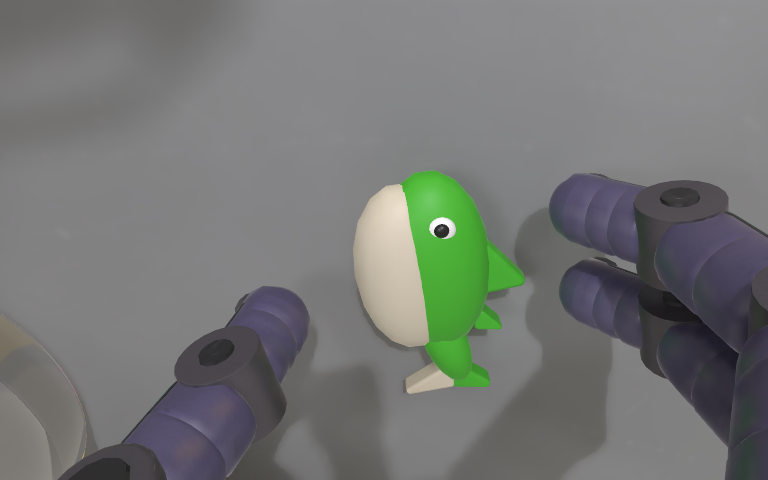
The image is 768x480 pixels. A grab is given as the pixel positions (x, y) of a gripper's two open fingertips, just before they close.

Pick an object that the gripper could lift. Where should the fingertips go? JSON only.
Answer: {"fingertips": [[314, 317], [580, 236]]}

